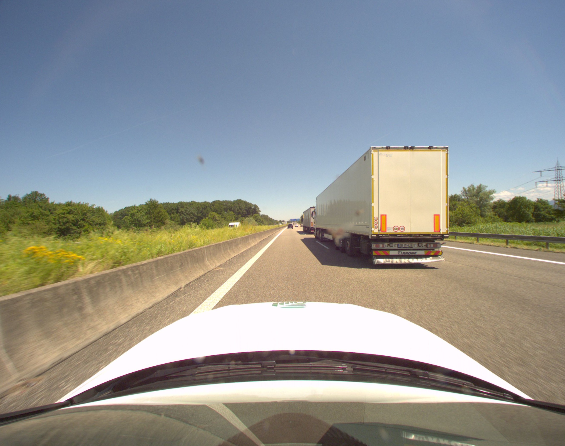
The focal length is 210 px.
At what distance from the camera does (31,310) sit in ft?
7.59

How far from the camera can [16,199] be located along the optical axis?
5387 centimetres

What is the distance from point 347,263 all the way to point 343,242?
9.58 feet

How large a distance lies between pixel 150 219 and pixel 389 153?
72332mm

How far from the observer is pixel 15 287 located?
250 cm

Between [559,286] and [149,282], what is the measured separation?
8992 mm

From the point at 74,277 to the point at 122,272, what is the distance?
689mm

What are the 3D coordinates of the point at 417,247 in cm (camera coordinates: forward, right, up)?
(615, 381, -72)

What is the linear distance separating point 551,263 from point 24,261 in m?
13.9

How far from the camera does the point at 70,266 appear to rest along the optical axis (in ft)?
10.3

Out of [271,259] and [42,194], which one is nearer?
[271,259]

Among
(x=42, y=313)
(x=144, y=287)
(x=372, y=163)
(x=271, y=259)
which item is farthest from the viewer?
(x=271, y=259)

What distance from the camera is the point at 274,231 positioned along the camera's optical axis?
126 ft

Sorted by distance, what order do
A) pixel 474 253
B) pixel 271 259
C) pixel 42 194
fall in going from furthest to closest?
1. pixel 42 194
2. pixel 474 253
3. pixel 271 259

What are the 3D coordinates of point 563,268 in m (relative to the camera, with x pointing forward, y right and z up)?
(6.70, 8.80, -1.48)

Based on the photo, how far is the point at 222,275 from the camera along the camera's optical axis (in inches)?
255

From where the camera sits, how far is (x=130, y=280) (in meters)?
3.71

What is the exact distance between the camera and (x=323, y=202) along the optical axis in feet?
53.9

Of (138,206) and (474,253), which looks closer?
(474,253)

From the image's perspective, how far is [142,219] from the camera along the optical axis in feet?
193

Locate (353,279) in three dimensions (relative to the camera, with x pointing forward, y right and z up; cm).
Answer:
(574, 182, -154)

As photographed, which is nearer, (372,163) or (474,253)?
(372,163)

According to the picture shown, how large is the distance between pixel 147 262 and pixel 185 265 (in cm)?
148
